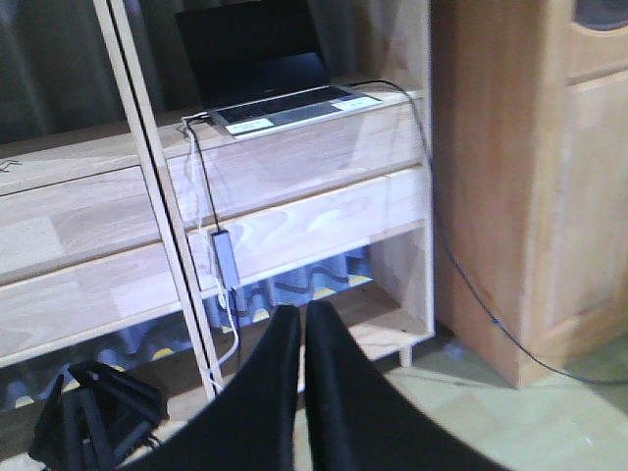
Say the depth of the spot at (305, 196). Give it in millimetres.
1031 mm, roughly.
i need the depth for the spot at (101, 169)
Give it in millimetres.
Its depth is about 848 mm.
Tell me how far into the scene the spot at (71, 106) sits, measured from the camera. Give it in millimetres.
About 1129 mm from the camera.
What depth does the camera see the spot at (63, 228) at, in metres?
0.857 m or so.
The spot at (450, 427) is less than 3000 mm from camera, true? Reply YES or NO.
YES
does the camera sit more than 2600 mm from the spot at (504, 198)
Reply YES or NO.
NO
